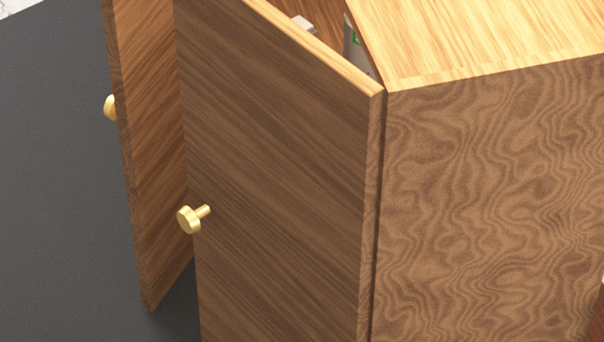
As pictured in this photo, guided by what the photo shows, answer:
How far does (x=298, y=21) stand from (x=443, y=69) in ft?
1.627

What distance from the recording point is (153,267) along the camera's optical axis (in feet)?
4.851

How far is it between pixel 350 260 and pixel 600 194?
0.704 ft

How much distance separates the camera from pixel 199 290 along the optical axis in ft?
4.467

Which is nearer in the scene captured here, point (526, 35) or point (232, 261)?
point (526, 35)

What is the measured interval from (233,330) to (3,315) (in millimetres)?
334

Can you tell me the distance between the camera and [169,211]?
4.822ft

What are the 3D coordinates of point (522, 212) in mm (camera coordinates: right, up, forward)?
(181, -34, 1064)

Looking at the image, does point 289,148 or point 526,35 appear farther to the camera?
point 289,148

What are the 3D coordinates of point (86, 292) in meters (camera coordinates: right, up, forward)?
(-0.258, -0.145, 1.546)

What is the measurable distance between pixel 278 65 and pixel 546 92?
20.5 centimetres

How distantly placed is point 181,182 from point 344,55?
0.933ft

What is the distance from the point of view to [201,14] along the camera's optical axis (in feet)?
3.474

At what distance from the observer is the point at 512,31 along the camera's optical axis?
0.970 meters

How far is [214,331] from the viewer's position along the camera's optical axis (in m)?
1.386

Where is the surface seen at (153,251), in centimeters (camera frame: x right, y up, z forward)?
(-16.8, -9.1, 146.3)

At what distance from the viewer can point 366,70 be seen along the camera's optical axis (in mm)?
1283

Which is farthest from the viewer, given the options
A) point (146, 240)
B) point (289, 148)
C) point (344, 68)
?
point (146, 240)

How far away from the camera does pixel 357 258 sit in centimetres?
105.5

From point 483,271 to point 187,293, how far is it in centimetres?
52.9

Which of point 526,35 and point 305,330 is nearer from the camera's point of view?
point 526,35

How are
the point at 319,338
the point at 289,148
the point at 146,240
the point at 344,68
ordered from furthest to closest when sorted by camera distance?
the point at 146,240
the point at 319,338
the point at 289,148
the point at 344,68

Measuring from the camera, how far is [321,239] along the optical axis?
42.81 inches
